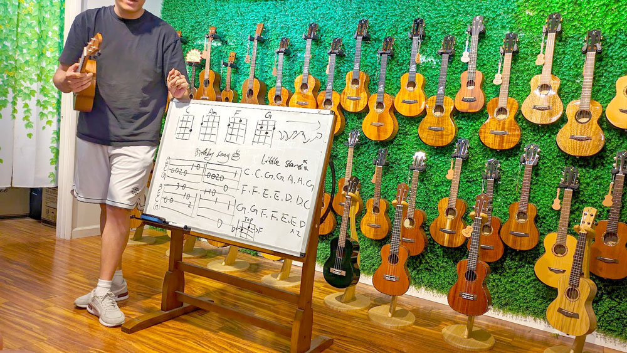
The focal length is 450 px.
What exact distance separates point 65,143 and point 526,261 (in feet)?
11.1

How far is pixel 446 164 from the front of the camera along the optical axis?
2893 mm

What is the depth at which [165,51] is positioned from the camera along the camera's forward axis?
7.29ft

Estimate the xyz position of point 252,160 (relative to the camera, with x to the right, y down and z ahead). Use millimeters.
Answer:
(-267, -69, 1966)

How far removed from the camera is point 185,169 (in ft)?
6.89

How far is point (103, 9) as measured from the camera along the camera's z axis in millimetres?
2193

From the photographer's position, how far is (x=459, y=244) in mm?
2717

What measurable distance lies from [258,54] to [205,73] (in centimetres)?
46

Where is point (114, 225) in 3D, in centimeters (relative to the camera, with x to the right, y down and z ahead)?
(-97, 24, 220)

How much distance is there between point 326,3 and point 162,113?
1676mm

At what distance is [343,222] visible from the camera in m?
2.76

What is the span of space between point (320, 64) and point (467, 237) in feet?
5.32

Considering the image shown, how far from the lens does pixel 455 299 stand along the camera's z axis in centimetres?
245

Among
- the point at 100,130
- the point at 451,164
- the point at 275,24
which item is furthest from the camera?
the point at 275,24

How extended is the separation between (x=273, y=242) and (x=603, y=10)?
221 centimetres

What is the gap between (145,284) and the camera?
2.72 meters

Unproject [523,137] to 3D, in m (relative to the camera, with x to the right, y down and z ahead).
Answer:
(1.24, -0.23, 2.66)

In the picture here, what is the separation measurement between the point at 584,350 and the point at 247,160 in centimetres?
203

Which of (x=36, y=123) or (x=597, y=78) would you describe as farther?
(x=36, y=123)

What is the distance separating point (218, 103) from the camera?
2.13 metres

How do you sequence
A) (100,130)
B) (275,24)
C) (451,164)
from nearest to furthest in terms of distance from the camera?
(100,130), (451,164), (275,24)

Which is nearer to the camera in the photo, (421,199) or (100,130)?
(100,130)

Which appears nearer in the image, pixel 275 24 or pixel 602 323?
pixel 602 323
